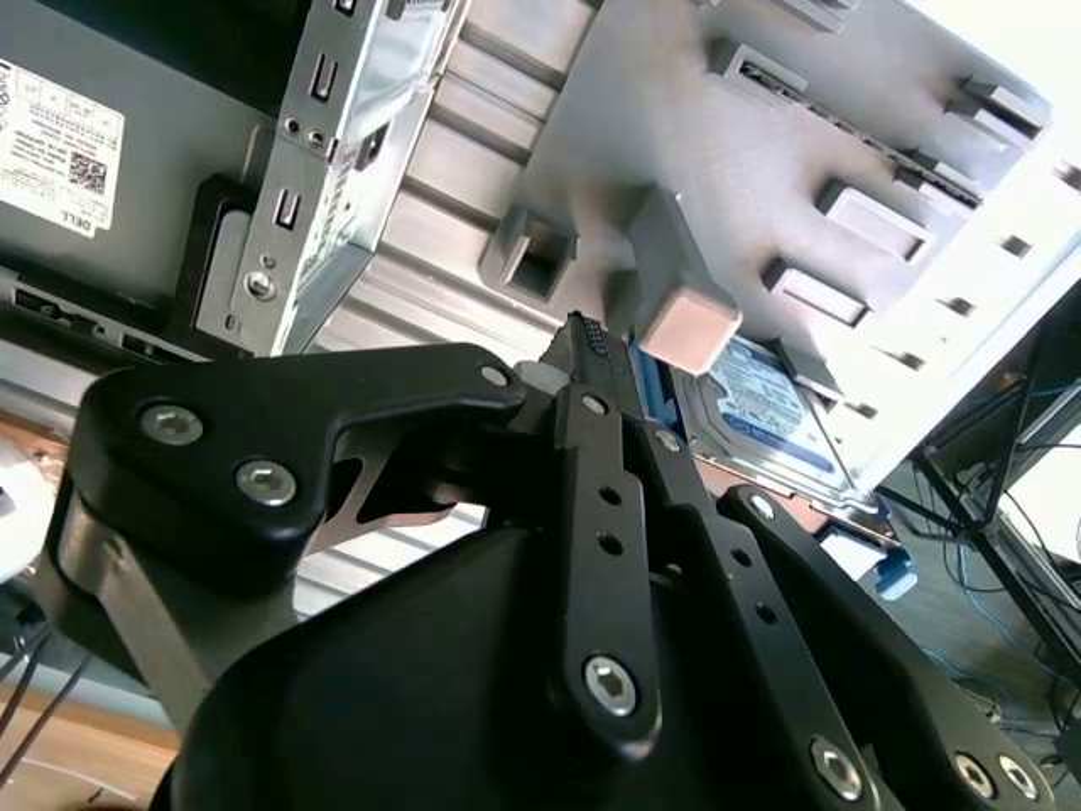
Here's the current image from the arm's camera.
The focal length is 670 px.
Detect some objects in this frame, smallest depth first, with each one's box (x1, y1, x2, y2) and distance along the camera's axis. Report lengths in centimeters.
- black metal frame: [41, 316, 1054, 811]; 7.0 cm
- silver metal computer case: [0, 0, 466, 360]; 19.1 cm
- black metal frame: [878, 321, 1081, 684]; 112.6 cm

